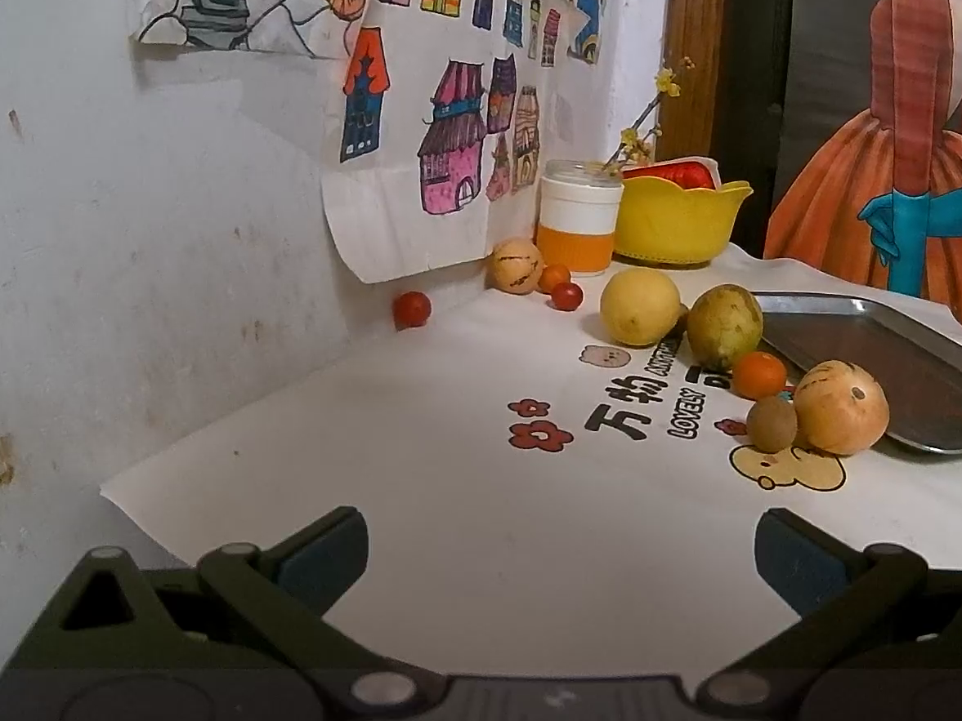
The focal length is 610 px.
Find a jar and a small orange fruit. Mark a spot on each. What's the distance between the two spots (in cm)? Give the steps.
Jar: at (576, 196), depth ≈ 57.1 cm
Small orange fruit: at (758, 372), depth ≈ 35.4 cm
Gap in the image plane ≈ 19.9 cm
Depth gap = 57.1 - 35.4 = 21.7 cm
Total distance = sqrt(gap in the image plane^2 + depth gap^2) = sqrt(19.9^2 + 21.7^2) = 29.4 cm
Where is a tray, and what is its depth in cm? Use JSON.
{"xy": [953, 402], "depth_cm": 38.3}
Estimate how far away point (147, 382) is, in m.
0.221
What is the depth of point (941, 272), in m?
0.941
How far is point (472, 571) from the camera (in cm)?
20.1
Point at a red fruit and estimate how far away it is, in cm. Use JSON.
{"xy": [413, 306], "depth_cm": 40.3}
